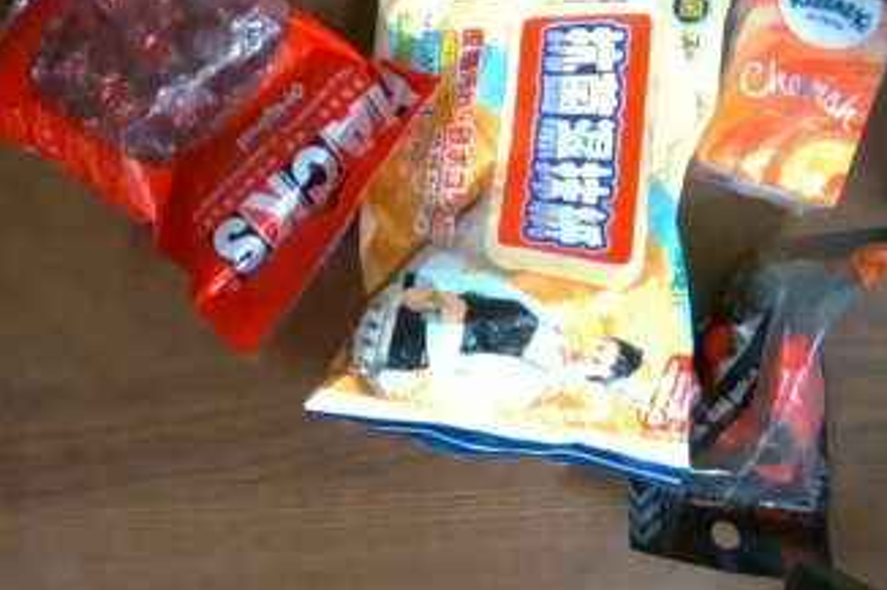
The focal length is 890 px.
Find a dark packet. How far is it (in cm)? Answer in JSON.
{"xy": [735, 520], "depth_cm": 31.9}
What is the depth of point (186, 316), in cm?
33.7
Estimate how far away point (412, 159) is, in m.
0.308
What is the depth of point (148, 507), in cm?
33.7
